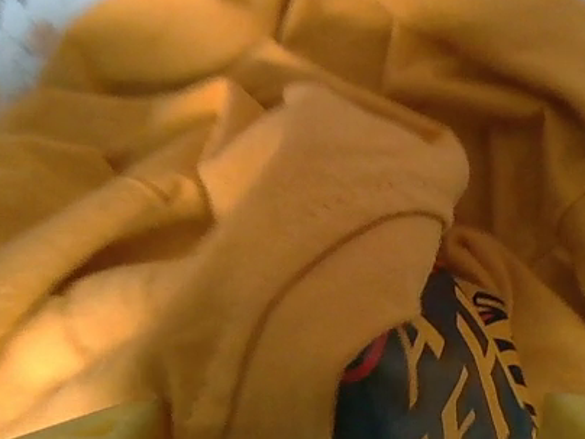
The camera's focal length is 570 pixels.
farther of the spot at pixel <209, 70> and the spot at pixel <527, 320>: The spot at pixel <209, 70>
the spot at pixel <422, 232> depth value: 0.111 metres
the spot at pixel <262, 306> z-depth: 0.094 metres
the spot at pixel <145, 419> distance from lens: 0.085 metres
nearest pick (the spot at pixel <300, 391>, the spot at pixel <54, 239>): The spot at pixel <300, 391>
